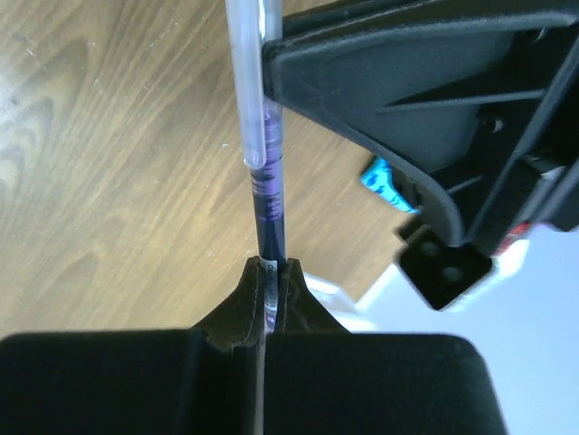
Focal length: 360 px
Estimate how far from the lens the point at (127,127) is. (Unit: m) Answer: Along the camera's viewing axis, the point at (127,127) is 0.210 m out.
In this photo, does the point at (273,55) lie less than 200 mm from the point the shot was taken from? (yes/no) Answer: yes
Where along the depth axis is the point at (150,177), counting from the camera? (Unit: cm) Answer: Along the camera's viewing axis, the point at (150,177) is 23.8 cm out.
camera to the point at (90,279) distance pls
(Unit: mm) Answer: The point at (90,279) sits 257 mm from the camera.
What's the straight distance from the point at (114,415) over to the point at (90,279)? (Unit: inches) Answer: A straight line from the point at (114,415) to the point at (90,279) would be 10.4 in long.
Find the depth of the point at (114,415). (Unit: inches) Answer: The estimated depth of the point at (114,415) from the camera is 1.2 in.
